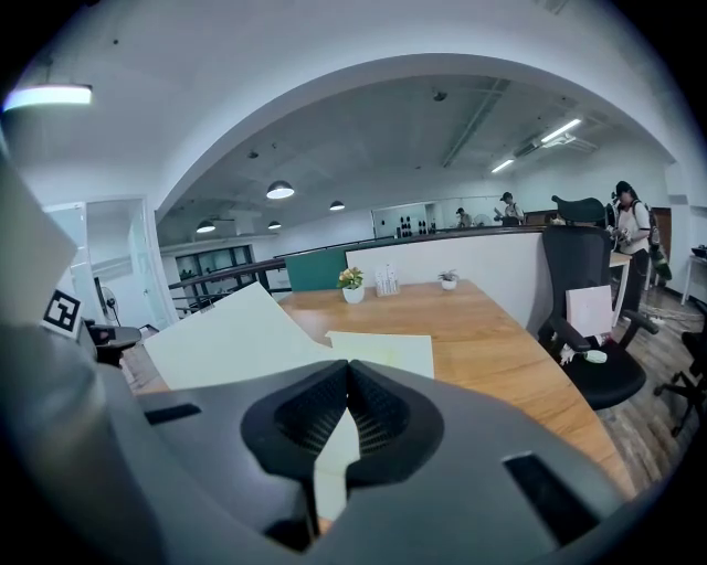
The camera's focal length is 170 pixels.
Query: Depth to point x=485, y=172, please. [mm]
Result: Maybe 4262 mm.
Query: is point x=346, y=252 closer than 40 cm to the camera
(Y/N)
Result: N
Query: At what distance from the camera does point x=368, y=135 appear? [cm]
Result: Its depth is about 308.6 cm.
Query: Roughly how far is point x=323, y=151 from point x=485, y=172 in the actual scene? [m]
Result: ~5.448 m
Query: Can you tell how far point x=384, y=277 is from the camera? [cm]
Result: The camera is 70.8 cm from point x=384, y=277.
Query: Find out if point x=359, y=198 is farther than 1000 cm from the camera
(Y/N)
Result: N
